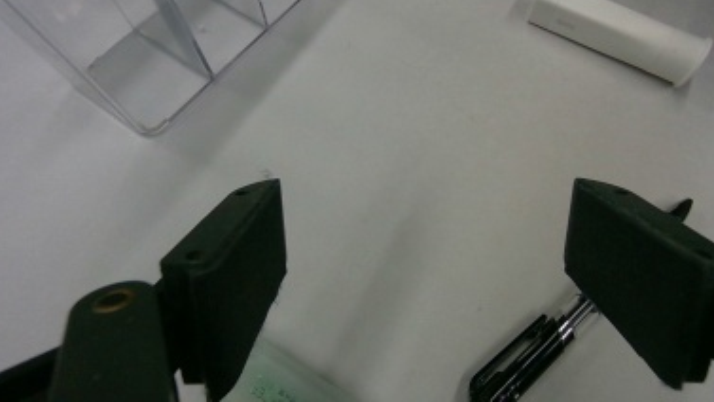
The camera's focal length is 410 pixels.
> Could you tell me how long the white tube located at <589, 19> is in the real world? Round it.
9 cm
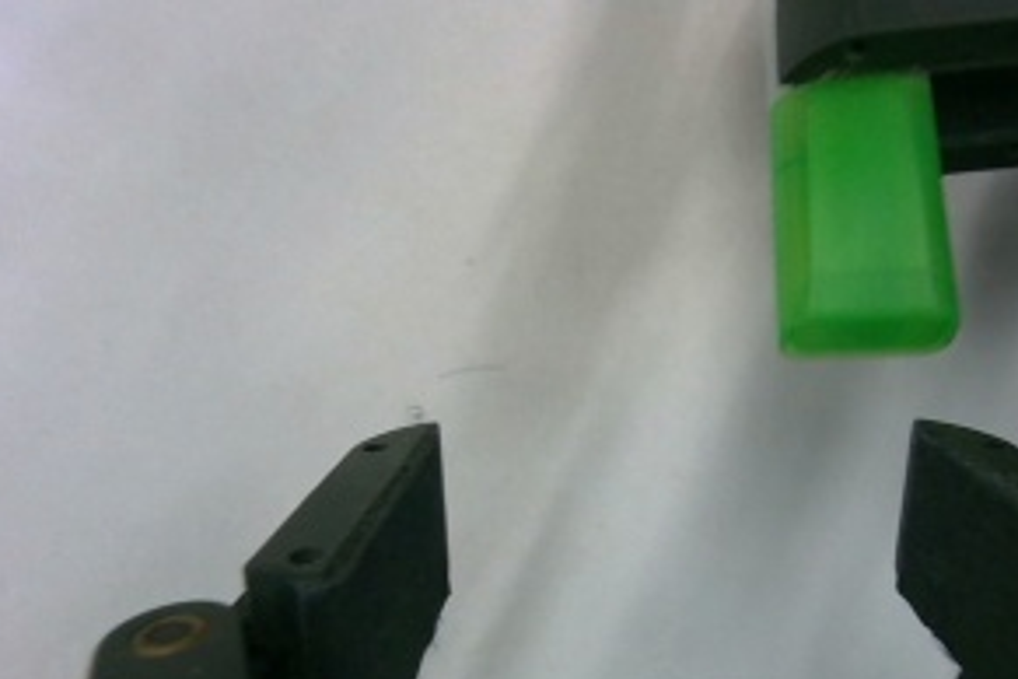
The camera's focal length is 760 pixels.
> Could you tell me how long the green highlighter located at <865, 274> is in the real world? Round it.
4 cm
